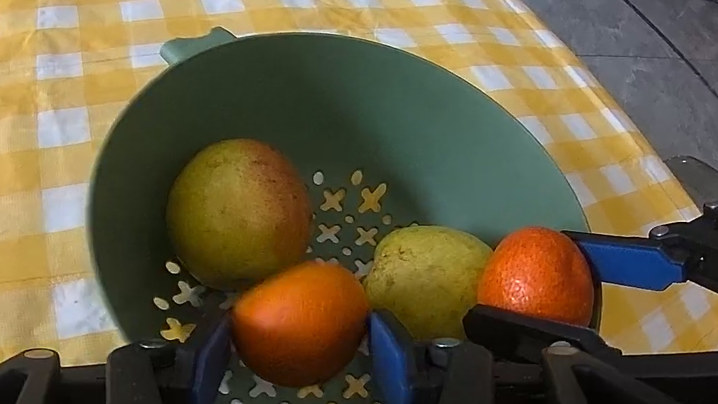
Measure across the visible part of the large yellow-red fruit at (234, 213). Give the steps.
Real size: about 6.1 cm
Edges: (172, 246), (301, 179)
Size in the image = sqrt((301 - 172)^2 + (246 - 179)^2) = 145 px
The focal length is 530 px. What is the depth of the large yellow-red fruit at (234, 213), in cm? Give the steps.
Depth = focal length * real size / size in the image = 530 * 6.1 / 145 = 22.3 cm
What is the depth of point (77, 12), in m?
0.346
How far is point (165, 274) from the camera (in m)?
0.221
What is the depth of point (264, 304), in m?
0.142
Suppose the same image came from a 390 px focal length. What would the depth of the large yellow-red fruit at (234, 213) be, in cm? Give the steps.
Depth = focal length * real size / size in the image = 390 * 6.1 / 145 = 16.4 cm
